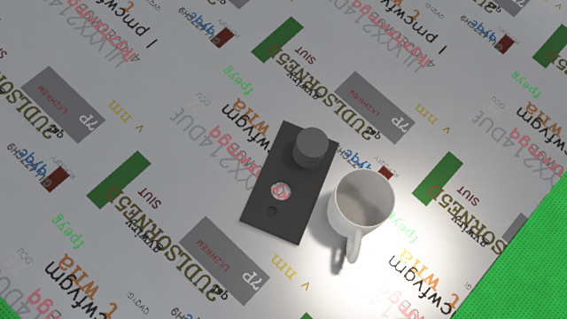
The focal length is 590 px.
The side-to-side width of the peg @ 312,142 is 43 millimetres.
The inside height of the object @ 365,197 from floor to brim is 74 millimetres.
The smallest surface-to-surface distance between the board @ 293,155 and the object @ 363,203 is 16 millimetres.
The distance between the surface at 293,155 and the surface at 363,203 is 116 millimetres.
